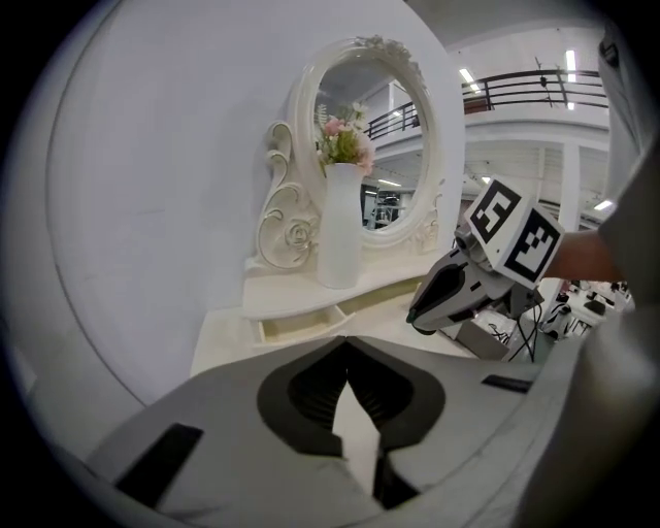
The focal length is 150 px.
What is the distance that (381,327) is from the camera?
1.094ft

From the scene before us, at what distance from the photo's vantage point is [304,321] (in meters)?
0.309

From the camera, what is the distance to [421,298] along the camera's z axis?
195mm

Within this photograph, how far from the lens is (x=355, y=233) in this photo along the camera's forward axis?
298 millimetres

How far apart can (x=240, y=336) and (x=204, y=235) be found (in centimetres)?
22.8

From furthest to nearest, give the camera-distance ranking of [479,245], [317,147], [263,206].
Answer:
[263,206] > [317,147] > [479,245]

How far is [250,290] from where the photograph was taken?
27.9 cm

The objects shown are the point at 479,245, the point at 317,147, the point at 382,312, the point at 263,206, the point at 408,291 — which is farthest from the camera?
the point at 408,291

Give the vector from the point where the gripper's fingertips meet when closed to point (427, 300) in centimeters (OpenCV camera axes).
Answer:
(11.8, 0.3, 8.6)

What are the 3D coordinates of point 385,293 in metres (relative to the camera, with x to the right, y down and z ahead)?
(0.147, 0.103, 0.464)

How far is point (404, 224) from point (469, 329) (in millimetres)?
357

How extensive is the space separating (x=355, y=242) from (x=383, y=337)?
20.9 cm

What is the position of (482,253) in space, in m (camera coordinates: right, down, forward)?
(0.150, -0.007, 0.127)

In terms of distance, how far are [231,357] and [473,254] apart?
0.394 metres

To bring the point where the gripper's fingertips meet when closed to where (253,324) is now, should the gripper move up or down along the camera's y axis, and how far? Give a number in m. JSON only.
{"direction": "down", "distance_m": 0.056}

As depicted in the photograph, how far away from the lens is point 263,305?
24.3 cm

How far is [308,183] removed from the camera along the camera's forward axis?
0.984ft

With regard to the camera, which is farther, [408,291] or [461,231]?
[408,291]

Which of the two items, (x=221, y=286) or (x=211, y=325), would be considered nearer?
(x=211, y=325)

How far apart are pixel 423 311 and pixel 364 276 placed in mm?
207

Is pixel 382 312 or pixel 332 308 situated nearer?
pixel 332 308

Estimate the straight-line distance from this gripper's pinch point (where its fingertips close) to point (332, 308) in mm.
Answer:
184

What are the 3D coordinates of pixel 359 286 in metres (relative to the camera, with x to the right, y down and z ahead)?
(0.047, 0.057, 0.331)

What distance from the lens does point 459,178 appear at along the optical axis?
624 millimetres

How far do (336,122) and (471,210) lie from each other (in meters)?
0.240

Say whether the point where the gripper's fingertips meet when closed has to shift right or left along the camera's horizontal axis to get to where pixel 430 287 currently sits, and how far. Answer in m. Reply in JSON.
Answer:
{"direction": "right", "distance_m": 0.120}

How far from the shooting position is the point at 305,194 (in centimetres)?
31.0
